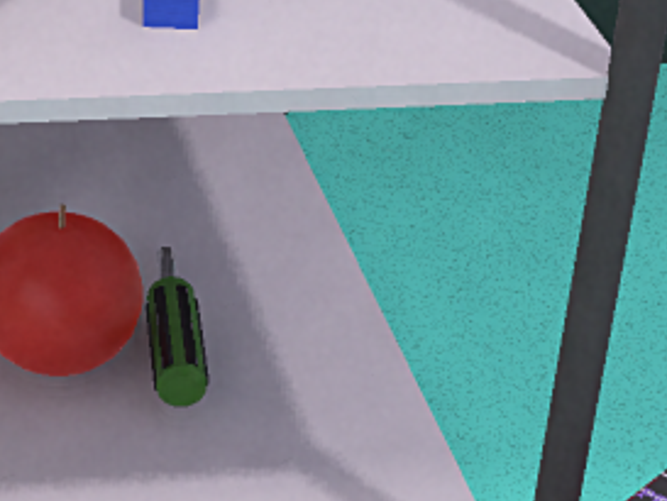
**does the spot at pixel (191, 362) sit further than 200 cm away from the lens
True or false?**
false

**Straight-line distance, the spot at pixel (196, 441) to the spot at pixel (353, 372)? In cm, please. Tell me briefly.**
Straight-line distance, the spot at pixel (196, 441) to the spot at pixel (353, 372): 8.8 cm.

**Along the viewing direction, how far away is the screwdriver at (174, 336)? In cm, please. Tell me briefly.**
Measured from the camera, the screwdriver at (174, 336) is 102.8 cm away.

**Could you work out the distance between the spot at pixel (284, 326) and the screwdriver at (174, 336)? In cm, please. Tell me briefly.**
The Euclidean distance from the spot at pixel (284, 326) to the screwdriver at (174, 336) measures 7.1 cm.

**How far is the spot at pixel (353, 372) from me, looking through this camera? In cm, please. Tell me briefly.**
The range from the camera to the spot at pixel (353, 372) is 105.7 cm.

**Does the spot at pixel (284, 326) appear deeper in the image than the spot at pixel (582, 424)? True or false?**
true

